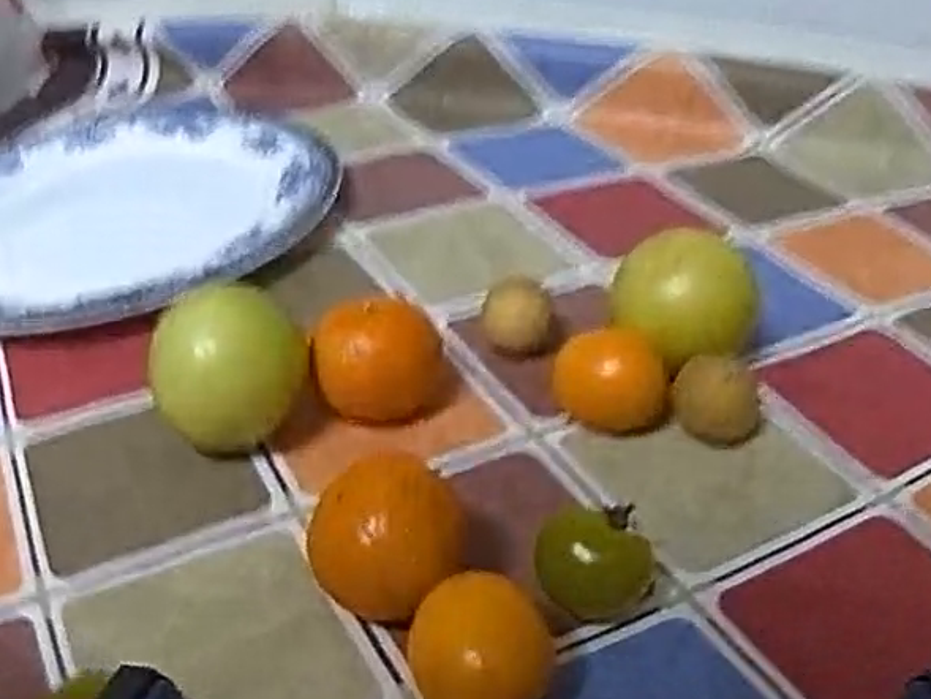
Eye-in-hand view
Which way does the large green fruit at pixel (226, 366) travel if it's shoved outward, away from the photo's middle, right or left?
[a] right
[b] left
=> b
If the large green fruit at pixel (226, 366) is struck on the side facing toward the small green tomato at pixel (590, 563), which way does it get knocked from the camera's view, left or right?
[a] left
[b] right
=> a
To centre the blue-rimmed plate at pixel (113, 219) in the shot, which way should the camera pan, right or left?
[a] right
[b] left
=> b
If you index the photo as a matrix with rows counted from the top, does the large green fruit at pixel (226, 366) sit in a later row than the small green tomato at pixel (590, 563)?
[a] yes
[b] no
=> b
